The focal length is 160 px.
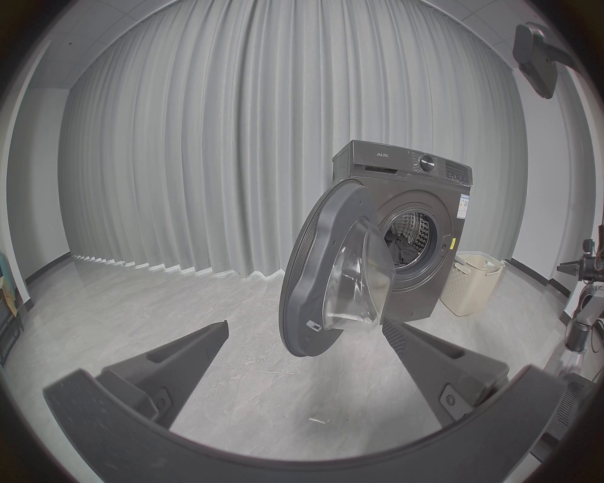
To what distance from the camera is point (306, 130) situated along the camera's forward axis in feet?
2.978

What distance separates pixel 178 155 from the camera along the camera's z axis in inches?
35.19

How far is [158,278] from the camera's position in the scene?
1.074m

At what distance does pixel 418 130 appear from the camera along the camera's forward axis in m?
0.881

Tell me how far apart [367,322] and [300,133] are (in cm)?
106.3

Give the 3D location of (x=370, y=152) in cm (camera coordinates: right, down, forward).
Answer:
(22.9, -29.6, 48.0)

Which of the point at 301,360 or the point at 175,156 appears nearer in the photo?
the point at 301,360

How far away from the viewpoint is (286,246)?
3.811 ft

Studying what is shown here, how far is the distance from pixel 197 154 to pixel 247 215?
22.21 inches

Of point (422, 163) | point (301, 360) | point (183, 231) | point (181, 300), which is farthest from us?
point (183, 231)

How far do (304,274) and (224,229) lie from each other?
3.539 ft

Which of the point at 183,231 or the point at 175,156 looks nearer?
the point at 175,156

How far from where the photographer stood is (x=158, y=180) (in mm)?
958

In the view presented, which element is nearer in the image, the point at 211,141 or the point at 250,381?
the point at 250,381

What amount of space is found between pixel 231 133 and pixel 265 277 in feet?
3.348

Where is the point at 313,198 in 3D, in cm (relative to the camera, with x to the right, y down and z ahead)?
(7.4, -27.7, 104.8)

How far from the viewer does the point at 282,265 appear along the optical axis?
124.1 centimetres

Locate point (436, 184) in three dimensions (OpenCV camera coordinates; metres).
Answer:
(0.521, -0.219, 0.500)

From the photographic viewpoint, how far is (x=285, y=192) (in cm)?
102.9

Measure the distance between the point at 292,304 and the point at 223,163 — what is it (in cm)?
105.2

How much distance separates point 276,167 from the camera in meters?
0.990

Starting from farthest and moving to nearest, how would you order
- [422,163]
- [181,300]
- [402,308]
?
1. [181,300]
2. [402,308]
3. [422,163]

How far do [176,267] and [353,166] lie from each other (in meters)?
1.570
